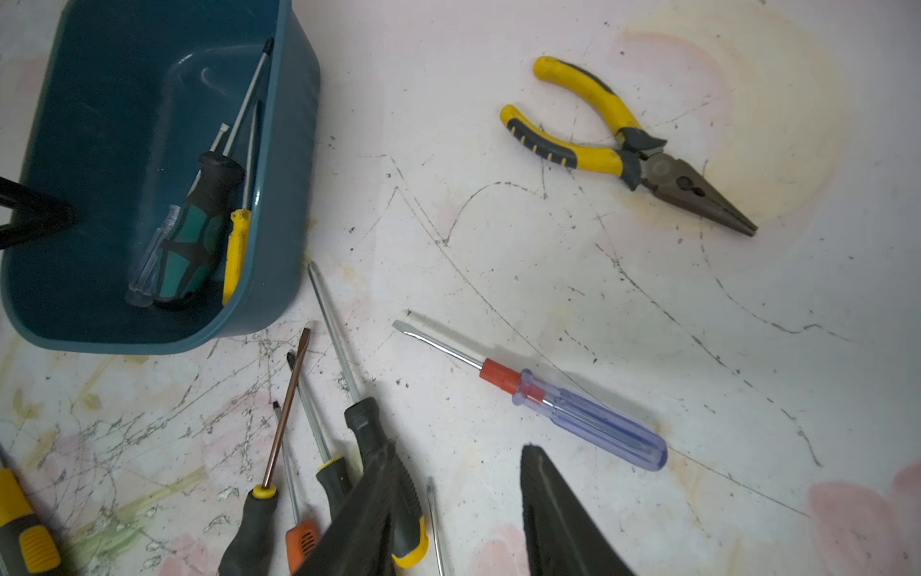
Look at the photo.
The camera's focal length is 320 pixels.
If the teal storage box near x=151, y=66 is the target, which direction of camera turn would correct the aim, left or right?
left
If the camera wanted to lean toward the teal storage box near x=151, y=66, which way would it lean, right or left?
left
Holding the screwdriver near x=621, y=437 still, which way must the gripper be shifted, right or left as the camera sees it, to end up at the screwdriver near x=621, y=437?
right
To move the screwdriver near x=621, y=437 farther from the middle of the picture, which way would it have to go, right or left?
right
